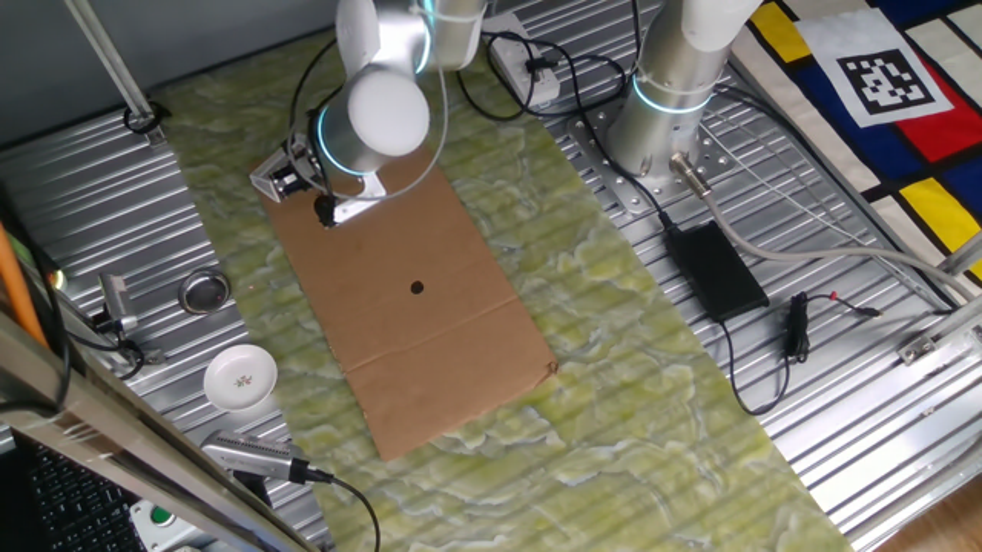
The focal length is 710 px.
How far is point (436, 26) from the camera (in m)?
0.85
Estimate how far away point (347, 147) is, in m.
0.84
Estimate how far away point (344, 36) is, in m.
0.84
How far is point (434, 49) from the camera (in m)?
0.87
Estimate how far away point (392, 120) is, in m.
0.76
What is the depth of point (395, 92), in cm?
76.4
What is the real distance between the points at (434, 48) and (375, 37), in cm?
8.7
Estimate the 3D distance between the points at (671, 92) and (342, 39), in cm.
49.6
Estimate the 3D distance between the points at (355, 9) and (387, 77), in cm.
11.4
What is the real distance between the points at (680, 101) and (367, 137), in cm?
52.5
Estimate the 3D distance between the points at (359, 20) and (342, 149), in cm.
14.9
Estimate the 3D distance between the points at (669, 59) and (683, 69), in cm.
2.6
